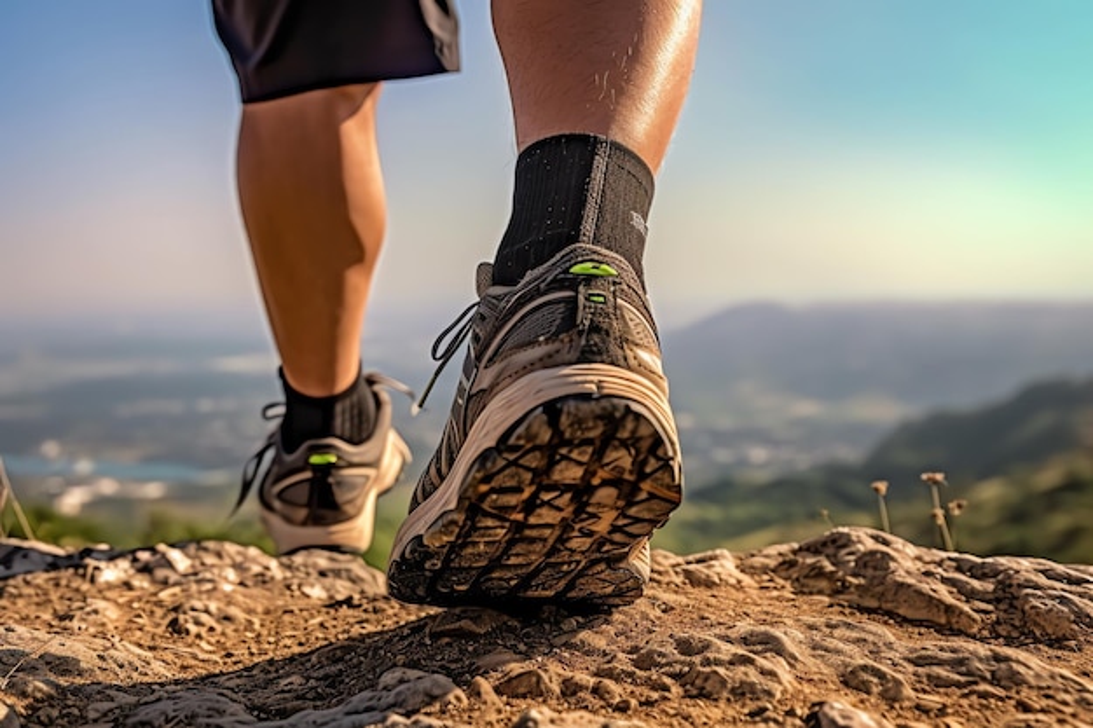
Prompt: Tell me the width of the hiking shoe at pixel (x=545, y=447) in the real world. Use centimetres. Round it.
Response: The hiking shoe at pixel (x=545, y=447): about 12 cm.

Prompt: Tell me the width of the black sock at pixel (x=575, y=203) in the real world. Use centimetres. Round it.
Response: The black sock at pixel (x=575, y=203): about 9 cm.

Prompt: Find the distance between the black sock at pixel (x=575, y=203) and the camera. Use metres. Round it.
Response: 0.86 m from the camera.

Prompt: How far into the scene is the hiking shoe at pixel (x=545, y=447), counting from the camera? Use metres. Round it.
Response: About 0.75 m.

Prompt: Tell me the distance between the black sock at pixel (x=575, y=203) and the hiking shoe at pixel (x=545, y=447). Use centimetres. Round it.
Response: About 17 cm, straight-line.

